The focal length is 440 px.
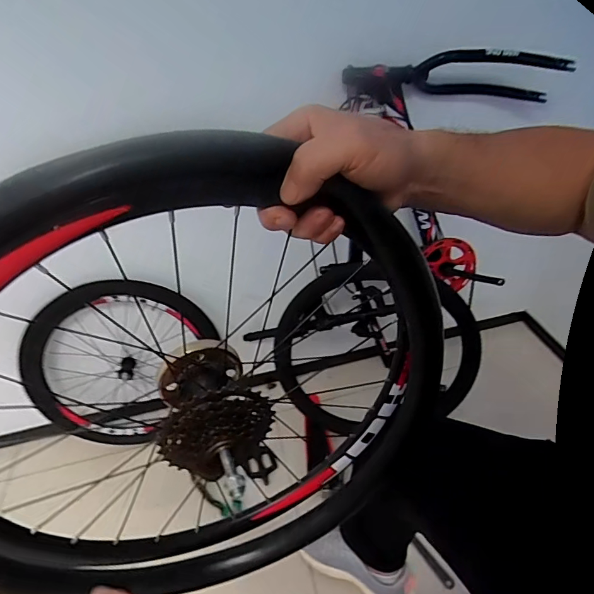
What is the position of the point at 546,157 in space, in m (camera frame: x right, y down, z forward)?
(0.218, -0.122, 0.387)

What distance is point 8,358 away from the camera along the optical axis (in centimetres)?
117.9

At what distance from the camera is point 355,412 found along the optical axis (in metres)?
1.335

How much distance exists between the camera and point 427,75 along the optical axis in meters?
0.925

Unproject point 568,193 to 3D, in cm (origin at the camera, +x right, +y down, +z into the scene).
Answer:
(24.6, -9.4, 40.1)

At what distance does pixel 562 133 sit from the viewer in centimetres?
38.8

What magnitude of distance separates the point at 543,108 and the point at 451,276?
0.424m

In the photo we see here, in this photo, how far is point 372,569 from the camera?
925 millimetres

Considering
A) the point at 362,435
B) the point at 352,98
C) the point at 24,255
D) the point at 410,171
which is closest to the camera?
the point at 24,255

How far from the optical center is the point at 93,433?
1315 millimetres

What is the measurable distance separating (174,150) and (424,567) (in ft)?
3.449

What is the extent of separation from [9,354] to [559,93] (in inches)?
55.51

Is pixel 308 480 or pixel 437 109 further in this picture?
pixel 437 109

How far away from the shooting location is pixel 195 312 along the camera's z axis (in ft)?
4.015

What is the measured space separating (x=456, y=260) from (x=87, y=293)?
3.120 ft

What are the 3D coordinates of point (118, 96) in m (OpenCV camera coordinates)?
(-0.266, -0.300, 0.660)

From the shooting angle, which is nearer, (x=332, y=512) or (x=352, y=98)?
(x=332, y=512)

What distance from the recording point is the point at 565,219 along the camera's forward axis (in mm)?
414

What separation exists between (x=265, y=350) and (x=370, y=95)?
80.6cm

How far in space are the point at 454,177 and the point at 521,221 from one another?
0.099 meters

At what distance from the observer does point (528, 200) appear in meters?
0.394

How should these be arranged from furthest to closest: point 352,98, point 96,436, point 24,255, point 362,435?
point 96,436
point 352,98
point 362,435
point 24,255

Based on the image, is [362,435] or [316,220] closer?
[316,220]
